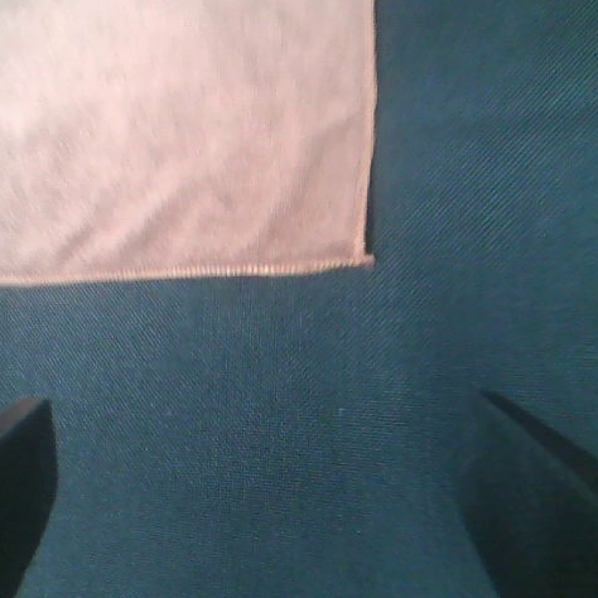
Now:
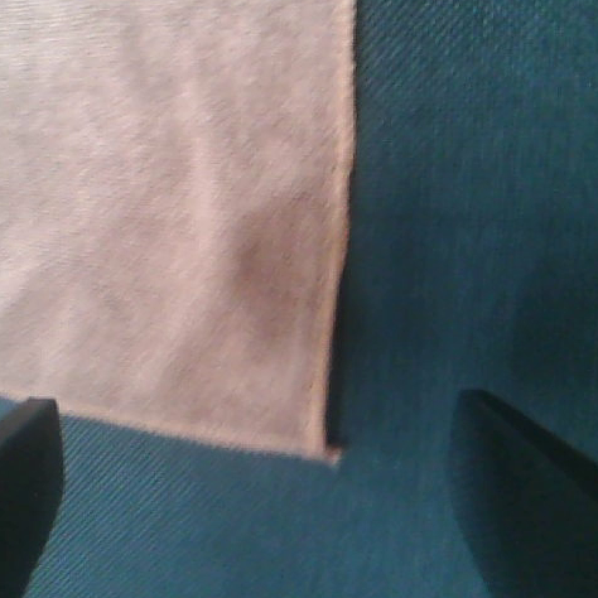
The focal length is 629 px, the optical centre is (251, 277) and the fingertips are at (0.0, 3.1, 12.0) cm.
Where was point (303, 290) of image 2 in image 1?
[350, 171]
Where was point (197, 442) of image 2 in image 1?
[281, 273]
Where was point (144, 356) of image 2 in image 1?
[247, 227]
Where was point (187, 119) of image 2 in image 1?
[282, 94]
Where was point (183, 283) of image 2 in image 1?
[275, 181]
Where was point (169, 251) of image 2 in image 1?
[266, 165]
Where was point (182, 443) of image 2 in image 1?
[270, 278]
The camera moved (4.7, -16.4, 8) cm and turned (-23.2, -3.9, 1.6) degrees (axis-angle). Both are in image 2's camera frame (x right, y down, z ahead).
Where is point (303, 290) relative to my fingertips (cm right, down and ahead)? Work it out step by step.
In image 1: (350, 171)
Lens distortion: small
With the camera's turn undone = (350, 171) rotated by (23.2, 3.9, -1.6) degrees = (409, -136)
Parallax in y = -136 - 290 = -426 px
Pixels from centre = -136 - 277 = -413 px
Depth = (focal length × move down - pixels from centre × move ahead) / parallax = (629 × (-16.4) - (-413) × 8) / (-426) = (-10315.6 - (-3304)) / (-426) = -7011.6 / (-426) = 16.5 cm
Right of the camera = (x - centre x) × depth / focal length = (303 - 251) × 16.5 / 629 = 1.4 cm
Down from the camera = (y - centre y) × depth / focal length = (290 - 277) × 16.5 / 629 = 0.3 cm
Offset = (right, down, depth) - fingertips = (1.4, 0.3, 16.5) - (0.0, 3.1, 12.0) = (1.4, -2.8, 4.5) cm
If I closed now, would that point be between the fingertips? no
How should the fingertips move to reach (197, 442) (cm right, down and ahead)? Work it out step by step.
In image 1: (281, 273)
Lens distortion: small
With the camera's turn undone = (281, 273) rotated by (23.2, 3.9, -1.6) degrees = (325, 0)
Parallax in y = 0 - 442 = -442 px
Pixels from centre = 0 - 277 = -277 px
Depth = (focal length × move down - pixels from centre × move ahead) / parallax = (629 × (-16.4) - (-277) × 8) / (-442) = (-10315.6 - (-2216)) / (-442) = -8099.6 / (-442) = 18.3 cm
Right of the camera = (x - centre x) × depth / focal length = (197 - 251) × 18.3 / 629 = -1.6 cm
Down from the camera = (y - centre y) × depth / focal length = (442 - 277) × 18.3 / 629 = 4.8 cm
Offset = (right, down, depth) - fingertips = (-1.6, 4.8, 18.3) - (0.0, 3.1, 12.0) = (-1.6, 1.7, 6.3) cm
If I closed now, would that point be between the fingertips? no
